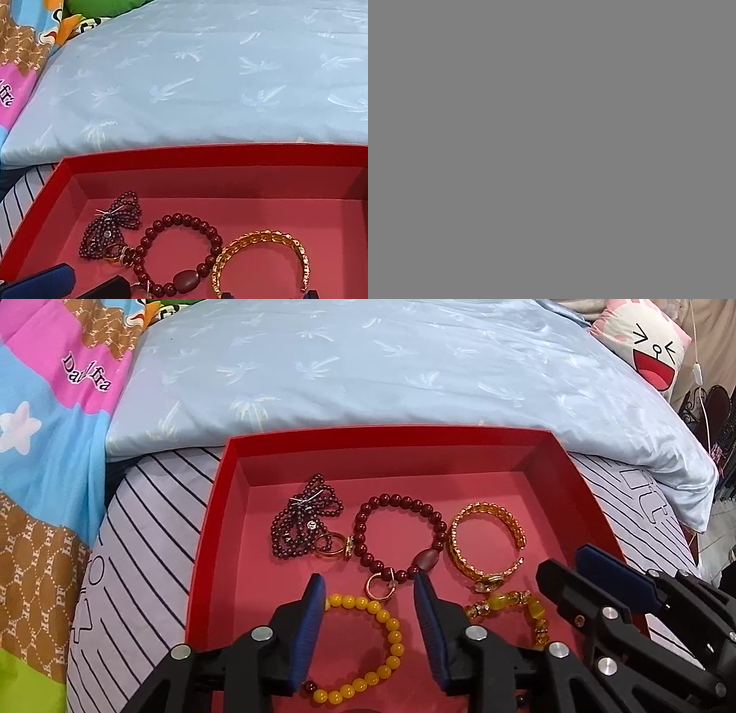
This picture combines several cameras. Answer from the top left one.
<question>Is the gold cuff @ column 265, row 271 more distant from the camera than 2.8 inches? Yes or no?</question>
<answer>yes</answer>
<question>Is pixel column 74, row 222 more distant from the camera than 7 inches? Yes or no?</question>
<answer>yes</answer>
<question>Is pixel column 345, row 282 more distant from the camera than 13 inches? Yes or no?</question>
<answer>no</answer>
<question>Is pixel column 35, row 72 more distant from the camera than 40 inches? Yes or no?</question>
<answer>no</answer>
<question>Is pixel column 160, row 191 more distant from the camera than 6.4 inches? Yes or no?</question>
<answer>yes</answer>
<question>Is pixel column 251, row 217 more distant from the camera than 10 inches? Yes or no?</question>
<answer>no</answer>
